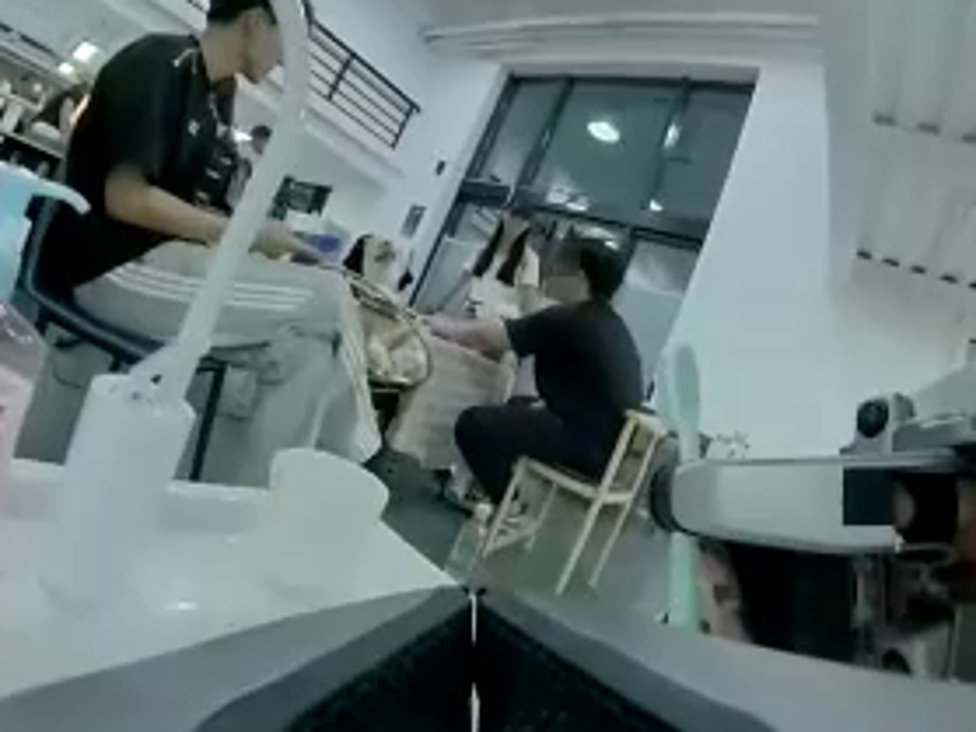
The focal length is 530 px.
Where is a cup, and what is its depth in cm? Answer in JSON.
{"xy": [323, 502], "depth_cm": 31.6}
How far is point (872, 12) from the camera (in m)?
1.491
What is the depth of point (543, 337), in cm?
176.6
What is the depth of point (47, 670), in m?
0.178
